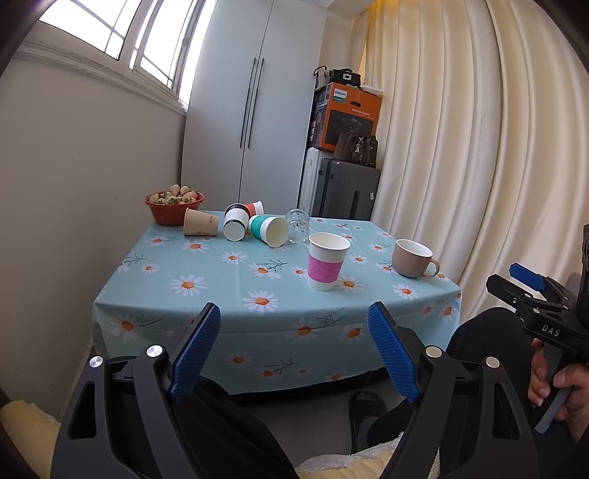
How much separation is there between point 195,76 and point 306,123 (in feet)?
3.333

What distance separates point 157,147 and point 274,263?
45.14 inches

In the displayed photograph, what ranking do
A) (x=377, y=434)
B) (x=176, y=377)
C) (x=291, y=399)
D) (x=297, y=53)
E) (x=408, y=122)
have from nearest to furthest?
(x=176, y=377)
(x=377, y=434)
(x=291, y=399)
(x=408, y=122)
(x=297, y=53)

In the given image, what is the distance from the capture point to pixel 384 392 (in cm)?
59.9

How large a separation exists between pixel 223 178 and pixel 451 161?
63.37 inches

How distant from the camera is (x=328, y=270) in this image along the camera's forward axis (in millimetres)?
386

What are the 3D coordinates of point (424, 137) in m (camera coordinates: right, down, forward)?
(0.754, -0.636, 1.069)

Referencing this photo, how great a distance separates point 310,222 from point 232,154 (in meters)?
1.215

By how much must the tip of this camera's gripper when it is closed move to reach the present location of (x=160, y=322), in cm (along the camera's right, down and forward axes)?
(-20.9, 8.2, 16.1)

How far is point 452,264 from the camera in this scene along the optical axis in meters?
0.899

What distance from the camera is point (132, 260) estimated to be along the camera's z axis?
38.1 centimetres

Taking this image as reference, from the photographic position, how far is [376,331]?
4.03 inches

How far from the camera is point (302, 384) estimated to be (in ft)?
1.458

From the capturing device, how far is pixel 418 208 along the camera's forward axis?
3.930 ft

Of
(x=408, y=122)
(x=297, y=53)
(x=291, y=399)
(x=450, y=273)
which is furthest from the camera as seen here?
(x=297, y=53)

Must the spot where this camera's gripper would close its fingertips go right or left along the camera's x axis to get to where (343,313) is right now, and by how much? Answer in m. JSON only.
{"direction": "right", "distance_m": 0.081}

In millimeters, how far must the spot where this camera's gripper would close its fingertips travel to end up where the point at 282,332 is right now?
246

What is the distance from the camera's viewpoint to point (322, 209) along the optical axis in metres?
1.601

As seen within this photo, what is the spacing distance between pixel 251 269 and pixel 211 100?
1.628 m

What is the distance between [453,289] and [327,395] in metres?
0.481

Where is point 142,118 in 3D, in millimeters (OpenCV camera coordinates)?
(-729, -607, 771)

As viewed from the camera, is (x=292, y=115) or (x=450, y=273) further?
(x=292, y=115)

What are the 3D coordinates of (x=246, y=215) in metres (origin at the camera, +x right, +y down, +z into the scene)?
(-0.128, -0.080, 0.580)

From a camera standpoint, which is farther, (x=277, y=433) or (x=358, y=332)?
(x=277, y=433)

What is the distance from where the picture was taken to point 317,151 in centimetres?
164.1

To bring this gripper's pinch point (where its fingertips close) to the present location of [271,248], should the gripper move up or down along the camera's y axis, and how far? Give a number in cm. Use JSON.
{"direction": "up", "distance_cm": 3.0}

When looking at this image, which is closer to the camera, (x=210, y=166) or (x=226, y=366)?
(x=226, y=366)
